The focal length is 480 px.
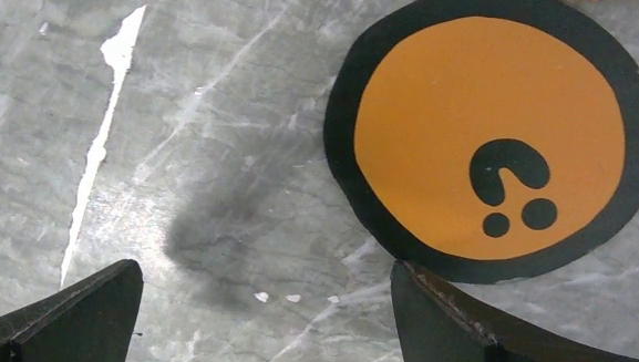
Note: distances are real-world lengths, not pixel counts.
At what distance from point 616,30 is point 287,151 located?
3.71 inches

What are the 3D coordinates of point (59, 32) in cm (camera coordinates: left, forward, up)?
(8.2, 14.7, 4.7)

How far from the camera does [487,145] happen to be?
5.58 inches

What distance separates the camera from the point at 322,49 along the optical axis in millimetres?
142

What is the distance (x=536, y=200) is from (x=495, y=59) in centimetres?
4.2

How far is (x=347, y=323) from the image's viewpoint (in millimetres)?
159

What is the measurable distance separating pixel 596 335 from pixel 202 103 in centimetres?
14.2

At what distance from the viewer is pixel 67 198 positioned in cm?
15.9

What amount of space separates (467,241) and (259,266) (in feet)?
0.217

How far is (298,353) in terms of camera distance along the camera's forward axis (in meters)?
0.163

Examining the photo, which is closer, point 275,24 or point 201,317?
point 275,24

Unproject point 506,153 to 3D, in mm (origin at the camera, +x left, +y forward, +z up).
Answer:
(-53, 142, 8)

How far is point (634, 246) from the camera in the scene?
14.6cm

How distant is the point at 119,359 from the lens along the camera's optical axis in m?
0.125

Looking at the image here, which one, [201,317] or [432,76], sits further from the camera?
[201,317]

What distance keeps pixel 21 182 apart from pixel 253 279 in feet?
0.287

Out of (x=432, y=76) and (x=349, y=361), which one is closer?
(x=432, y=76)

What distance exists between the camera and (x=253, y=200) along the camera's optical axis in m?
0.153

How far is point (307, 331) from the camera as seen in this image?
6.35 inches

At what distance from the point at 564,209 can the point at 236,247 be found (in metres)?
0.100

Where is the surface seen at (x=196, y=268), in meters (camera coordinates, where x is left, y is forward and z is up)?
(0.042, 0.160, -0.030)
